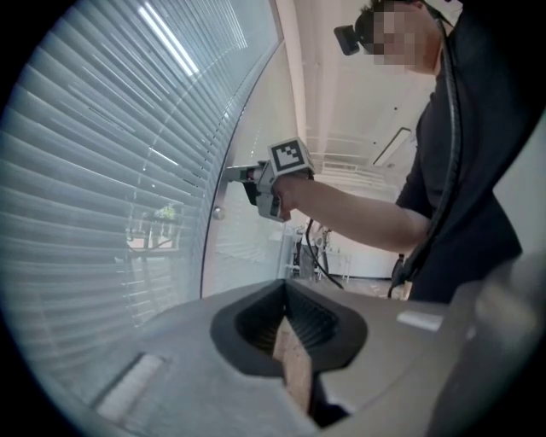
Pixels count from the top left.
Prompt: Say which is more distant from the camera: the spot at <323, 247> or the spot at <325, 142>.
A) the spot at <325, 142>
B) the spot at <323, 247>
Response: A) the spot at <325, 142>

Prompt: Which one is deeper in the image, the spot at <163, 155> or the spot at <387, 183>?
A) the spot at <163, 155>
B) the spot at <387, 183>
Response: B) the spot at <387, 183>

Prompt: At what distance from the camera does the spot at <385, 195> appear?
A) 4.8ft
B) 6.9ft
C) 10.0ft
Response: C) 10.0ft

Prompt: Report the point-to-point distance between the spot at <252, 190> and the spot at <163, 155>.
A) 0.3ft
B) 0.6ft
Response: B) 0.6ft

